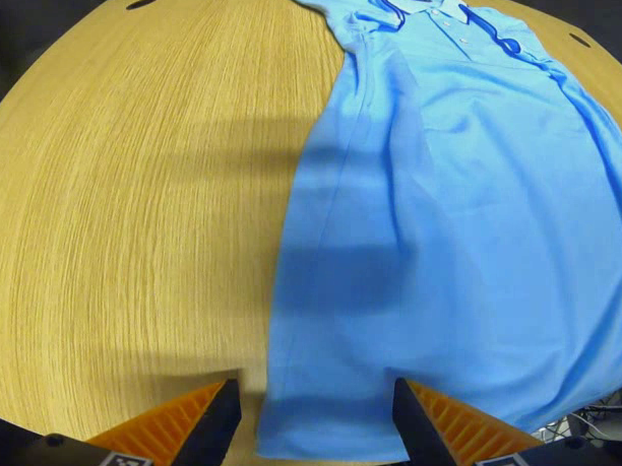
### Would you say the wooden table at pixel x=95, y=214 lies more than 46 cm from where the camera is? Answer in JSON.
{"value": false}

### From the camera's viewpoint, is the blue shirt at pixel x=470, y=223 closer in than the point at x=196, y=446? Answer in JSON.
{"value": false}

